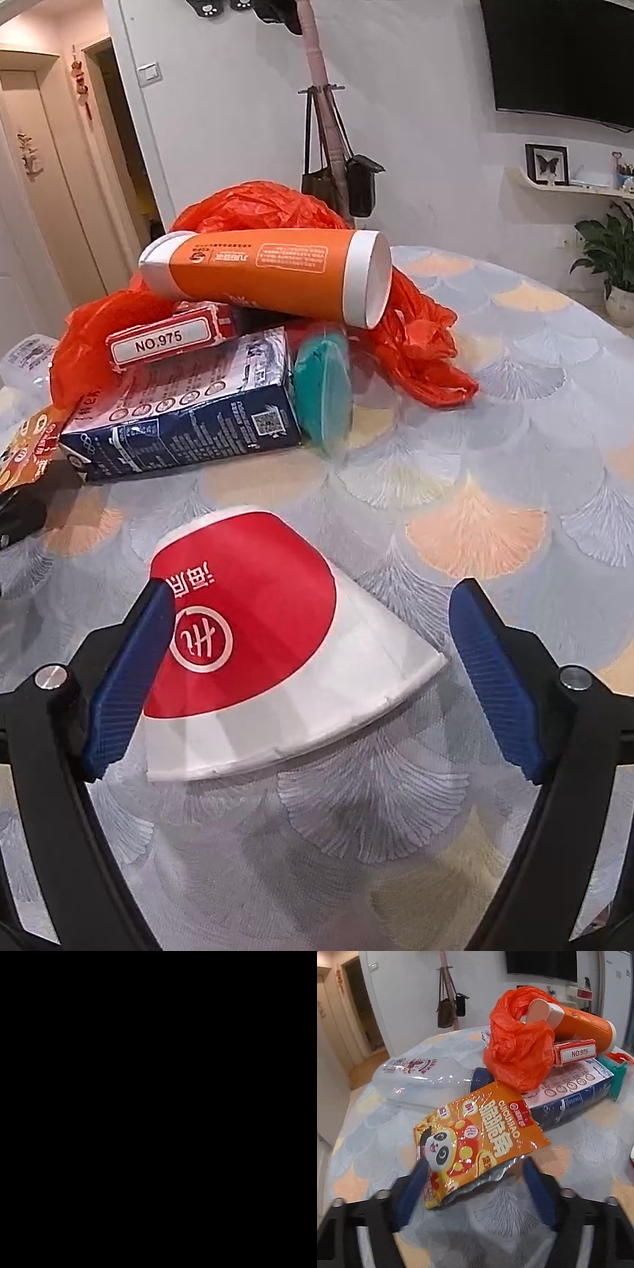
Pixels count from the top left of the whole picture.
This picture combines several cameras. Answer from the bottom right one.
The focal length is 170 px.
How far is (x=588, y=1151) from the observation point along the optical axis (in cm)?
12.4

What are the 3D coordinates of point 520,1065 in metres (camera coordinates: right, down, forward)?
(0.034, -0.033, 0.121)

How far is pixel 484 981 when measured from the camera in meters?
1.29

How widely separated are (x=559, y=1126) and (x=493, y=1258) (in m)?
0.13

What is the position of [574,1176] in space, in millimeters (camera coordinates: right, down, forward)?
(82, 54, 112)

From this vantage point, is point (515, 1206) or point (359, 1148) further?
point (359, 1148)

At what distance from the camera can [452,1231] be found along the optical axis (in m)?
0.10

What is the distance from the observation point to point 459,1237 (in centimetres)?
9.4

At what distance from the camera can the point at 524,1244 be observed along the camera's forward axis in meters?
0.08

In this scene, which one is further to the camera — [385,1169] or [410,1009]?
[410,1009]

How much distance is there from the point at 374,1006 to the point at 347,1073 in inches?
59.02

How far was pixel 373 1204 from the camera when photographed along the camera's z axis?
0.06m

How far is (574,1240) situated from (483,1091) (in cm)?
12.4

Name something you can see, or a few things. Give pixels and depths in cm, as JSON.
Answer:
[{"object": "panda snack bag", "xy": [476, 1139], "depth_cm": 11.8}]

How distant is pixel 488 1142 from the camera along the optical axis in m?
0.11

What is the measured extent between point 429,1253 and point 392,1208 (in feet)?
0.21

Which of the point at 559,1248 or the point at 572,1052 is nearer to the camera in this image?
the point at 559,1248

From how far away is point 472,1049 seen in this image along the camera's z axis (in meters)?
0.28
